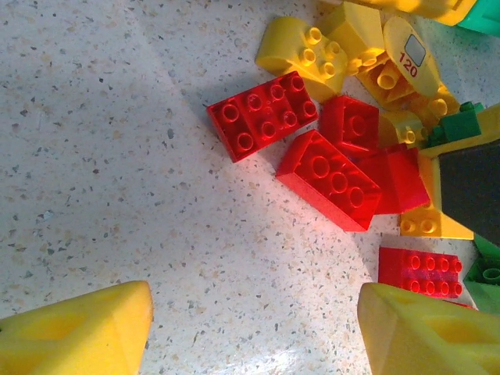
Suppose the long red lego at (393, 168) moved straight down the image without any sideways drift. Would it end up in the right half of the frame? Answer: yes
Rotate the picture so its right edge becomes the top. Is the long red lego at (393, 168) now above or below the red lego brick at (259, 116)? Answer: above
